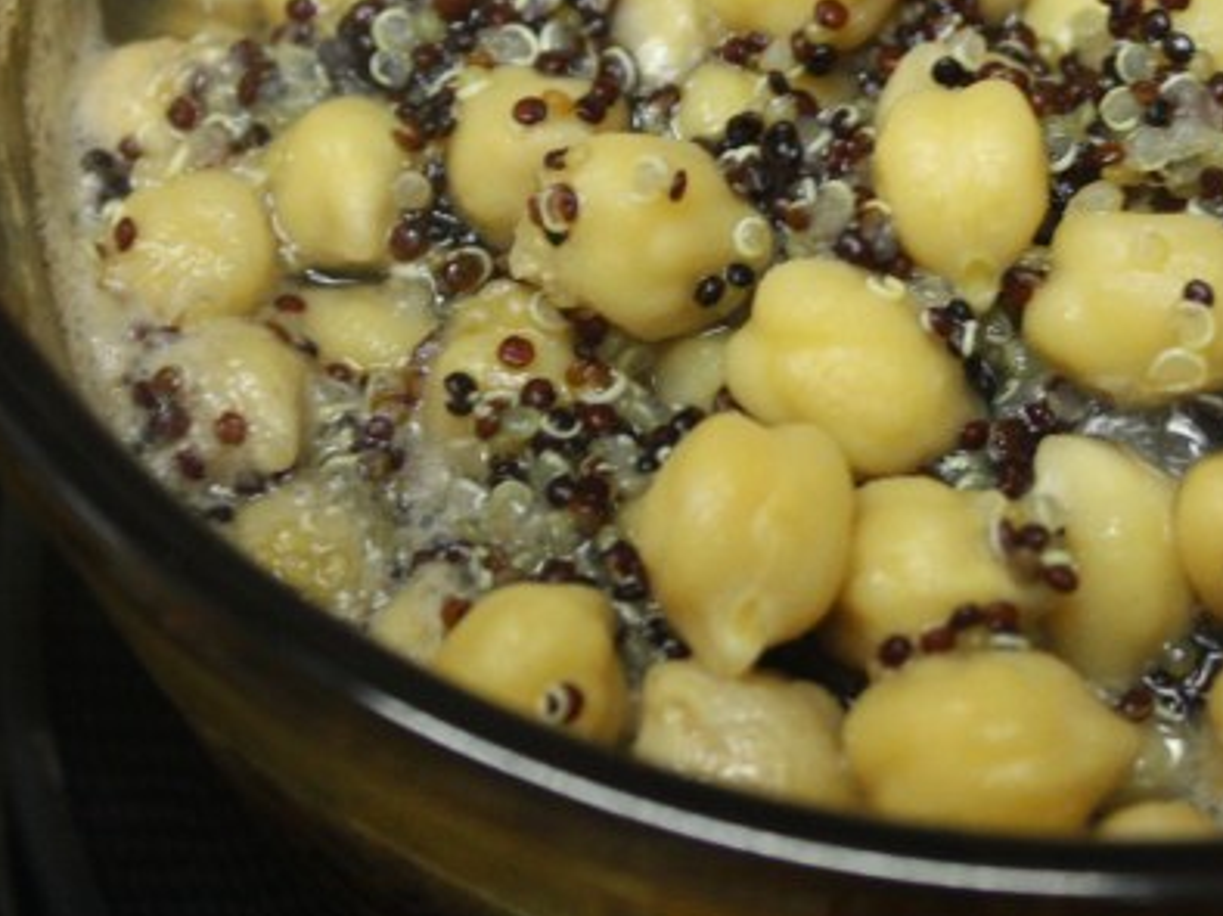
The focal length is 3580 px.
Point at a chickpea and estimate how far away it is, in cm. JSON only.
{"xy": [988, 743], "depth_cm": 17.3}
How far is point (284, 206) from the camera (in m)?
0.211
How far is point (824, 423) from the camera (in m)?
0.194
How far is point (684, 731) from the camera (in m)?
0.176
